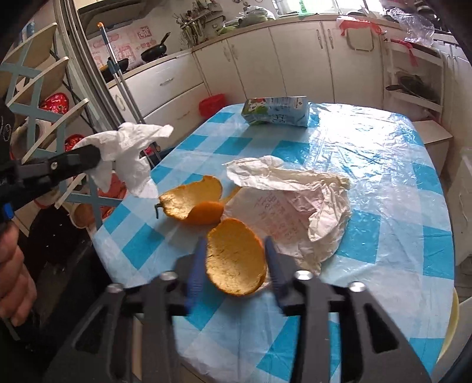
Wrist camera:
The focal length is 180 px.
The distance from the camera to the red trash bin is 1372 mm.
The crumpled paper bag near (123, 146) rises 139 mm from the work surface.
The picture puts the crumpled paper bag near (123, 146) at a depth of 108 mm.
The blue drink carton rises 53 mm from the work surface.
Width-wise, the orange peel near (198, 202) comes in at 68 mm.
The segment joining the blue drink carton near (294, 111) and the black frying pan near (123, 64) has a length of 1516 mm.
